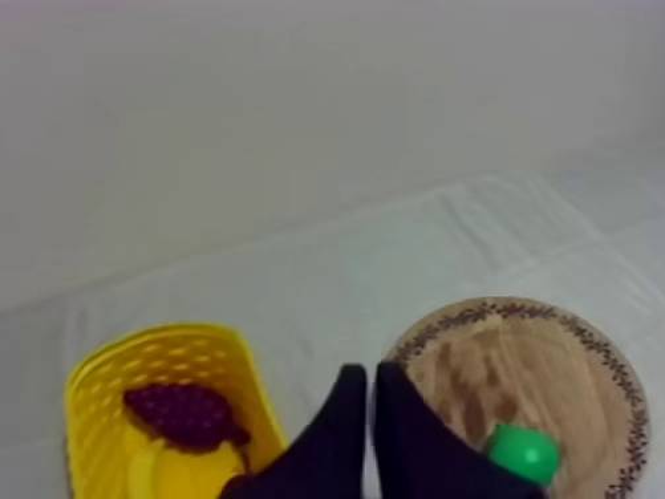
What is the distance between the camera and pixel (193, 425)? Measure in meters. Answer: 0.494 meters.
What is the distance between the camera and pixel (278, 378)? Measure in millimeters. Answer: 581 millimeters.
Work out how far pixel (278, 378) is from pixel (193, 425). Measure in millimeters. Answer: 122 millimeters.
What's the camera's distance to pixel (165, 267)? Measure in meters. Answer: 0.710 meters.
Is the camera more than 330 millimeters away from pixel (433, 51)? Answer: Yes.
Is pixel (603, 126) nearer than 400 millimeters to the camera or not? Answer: No.
